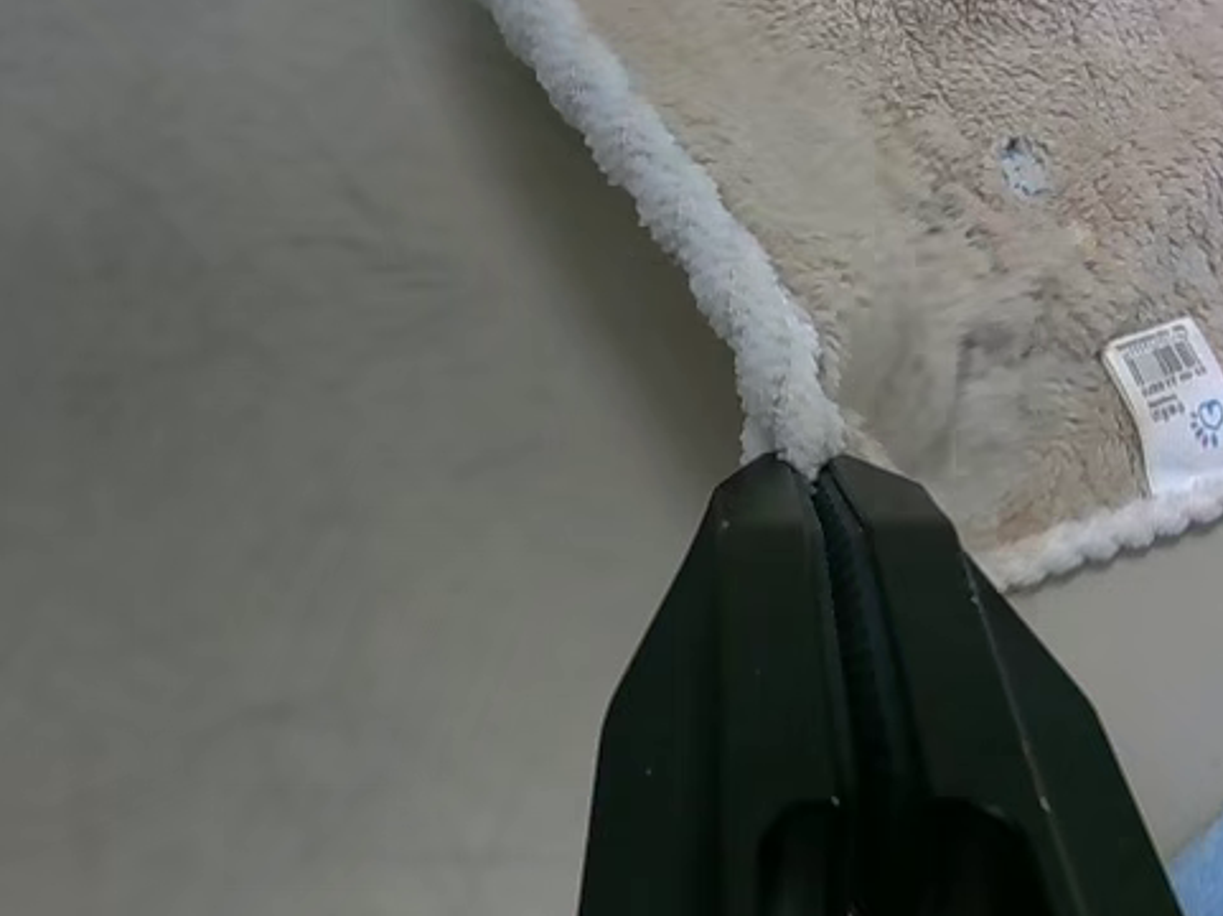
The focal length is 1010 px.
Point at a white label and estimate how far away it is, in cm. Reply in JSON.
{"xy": [1175, 403], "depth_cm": 16.9}
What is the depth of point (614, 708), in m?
0.07
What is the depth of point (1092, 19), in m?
0.18
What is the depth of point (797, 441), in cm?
9.2
